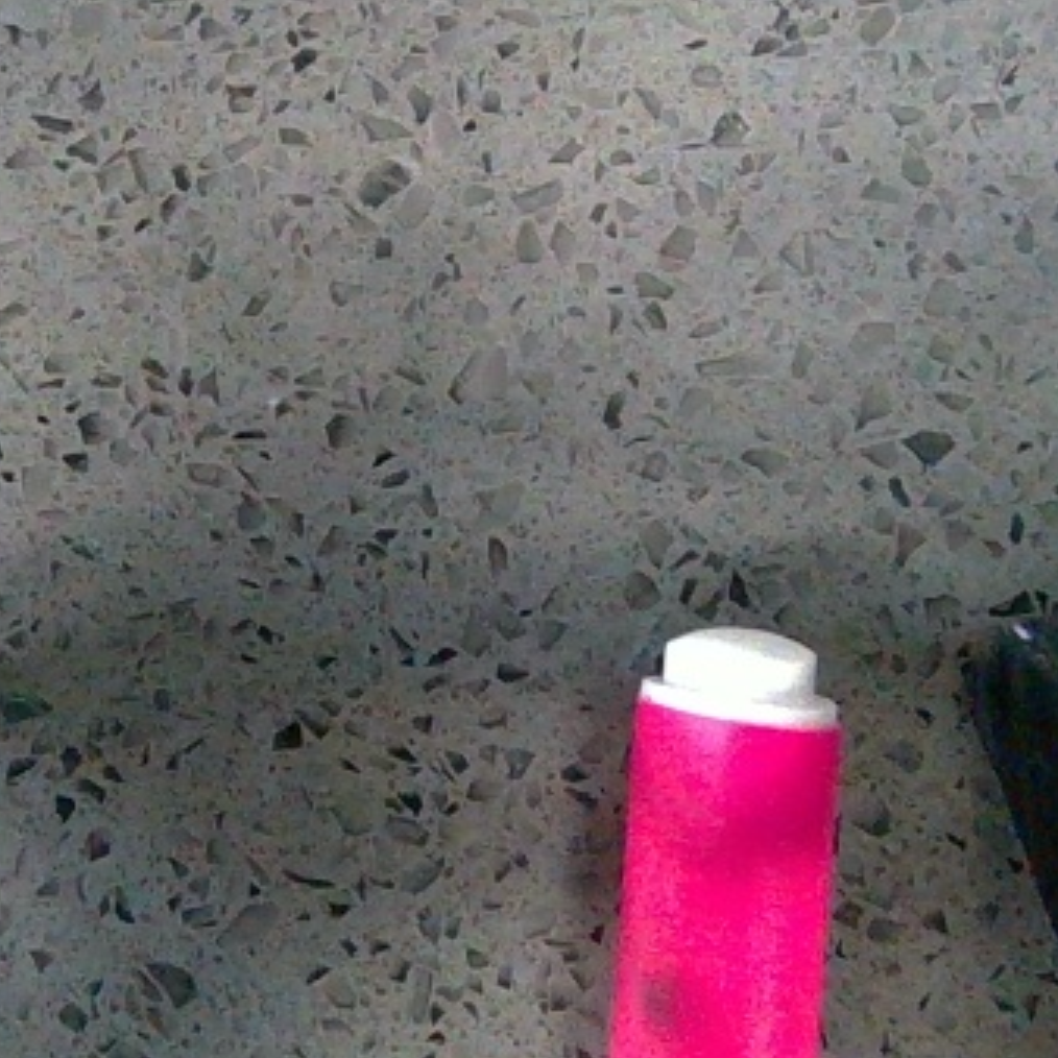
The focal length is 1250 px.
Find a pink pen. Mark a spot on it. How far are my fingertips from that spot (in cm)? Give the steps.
Where the fingertips would meet: pixel (450, 661), depth ≈ 10.0 cm
Pink pen: pixel (715, 1031), depth ≈ 9.0 cm
Forward = object depth − fingertip depth = 9.0 − 10.0 = -1.0 cm
Right of the fingertips ≈ 1.8 cm
Down from the fingertips ≈ 2.5 cm
Straight-line distance = √(forward² + right² + down²) = √((-1.0)² + 1.8² + 2.5²) = 3.2 cm
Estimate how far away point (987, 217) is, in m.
0.106
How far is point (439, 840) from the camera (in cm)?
10.3
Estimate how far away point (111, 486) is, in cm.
10.7
